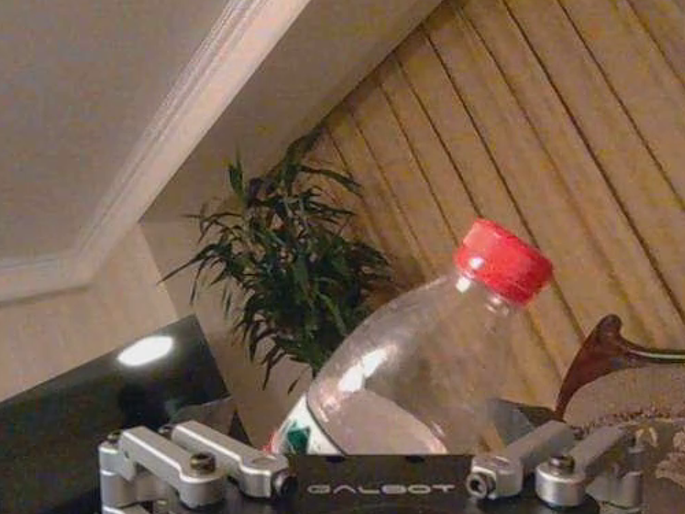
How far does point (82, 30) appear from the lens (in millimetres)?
1697

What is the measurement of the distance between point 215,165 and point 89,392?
1211 mm

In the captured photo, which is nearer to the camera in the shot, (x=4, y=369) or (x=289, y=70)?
(x=289, y=70)

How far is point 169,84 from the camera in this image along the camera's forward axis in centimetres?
218.6

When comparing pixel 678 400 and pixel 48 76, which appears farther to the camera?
pixel 48 76

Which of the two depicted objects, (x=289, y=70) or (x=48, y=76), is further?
(x=289, y=70)

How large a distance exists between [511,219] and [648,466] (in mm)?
1194

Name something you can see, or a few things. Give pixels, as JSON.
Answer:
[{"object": "bottle", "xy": [411, 378]}]

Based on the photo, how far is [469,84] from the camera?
2.344m

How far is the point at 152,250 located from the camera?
2.828 meters

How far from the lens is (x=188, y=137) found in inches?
92.52

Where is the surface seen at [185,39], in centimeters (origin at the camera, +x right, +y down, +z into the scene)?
(-57.4, -79.7, 198.8)

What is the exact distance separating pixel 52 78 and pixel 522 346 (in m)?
2.059

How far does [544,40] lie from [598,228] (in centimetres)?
75.9

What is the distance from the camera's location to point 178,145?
2395 mm

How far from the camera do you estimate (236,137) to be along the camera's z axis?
8.288 ft

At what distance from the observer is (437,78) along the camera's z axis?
96.01 inches

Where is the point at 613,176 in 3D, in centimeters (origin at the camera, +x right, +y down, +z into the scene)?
(101.5, -30.2, 202.8)
